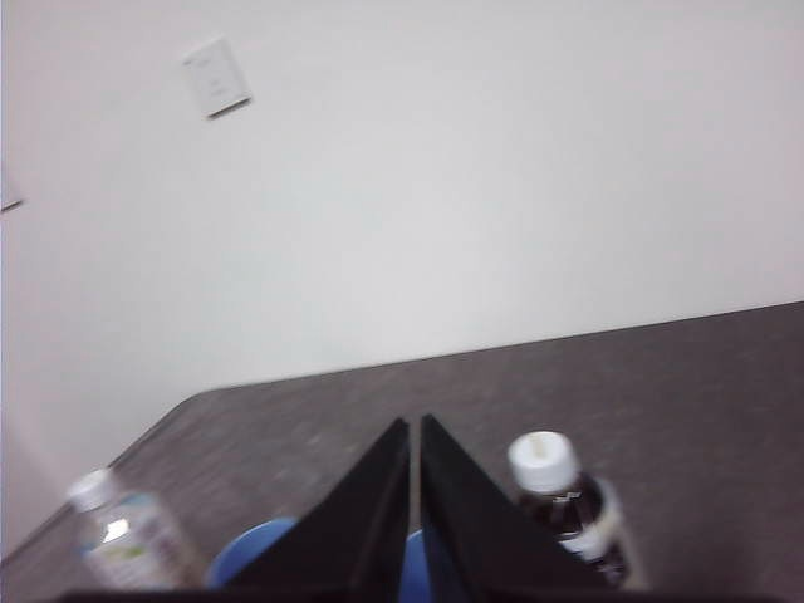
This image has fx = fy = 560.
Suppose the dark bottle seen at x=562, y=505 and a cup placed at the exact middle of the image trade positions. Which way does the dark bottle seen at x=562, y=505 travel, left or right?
left
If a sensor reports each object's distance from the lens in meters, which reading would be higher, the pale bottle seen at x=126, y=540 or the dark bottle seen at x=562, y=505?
the pale bottle
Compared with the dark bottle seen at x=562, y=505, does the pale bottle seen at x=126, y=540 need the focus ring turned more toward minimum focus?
no
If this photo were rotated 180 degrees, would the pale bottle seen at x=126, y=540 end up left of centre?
no
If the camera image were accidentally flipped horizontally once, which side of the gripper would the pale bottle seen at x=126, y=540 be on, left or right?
right
